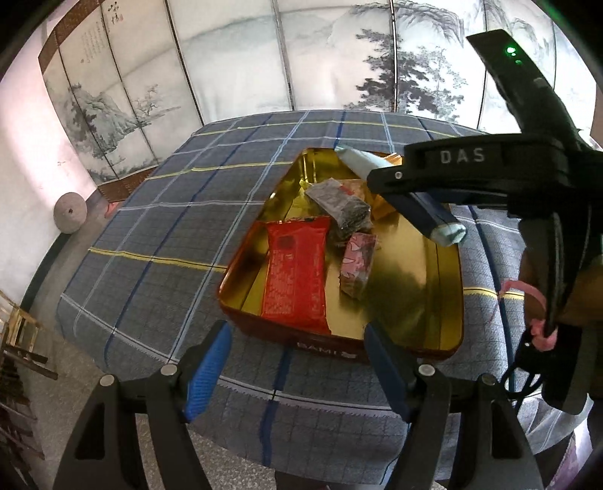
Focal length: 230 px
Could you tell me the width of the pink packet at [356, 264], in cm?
2.5 cm.
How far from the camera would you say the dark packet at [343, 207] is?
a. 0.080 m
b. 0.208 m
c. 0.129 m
b.
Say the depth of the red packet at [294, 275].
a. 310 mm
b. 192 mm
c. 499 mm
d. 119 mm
b.
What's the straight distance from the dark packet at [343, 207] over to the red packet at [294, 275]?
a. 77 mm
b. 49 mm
a.
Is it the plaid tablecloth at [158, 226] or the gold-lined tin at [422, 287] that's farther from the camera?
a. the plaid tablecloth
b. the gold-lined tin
a.
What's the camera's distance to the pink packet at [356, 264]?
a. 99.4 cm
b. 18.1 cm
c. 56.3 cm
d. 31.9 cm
b.
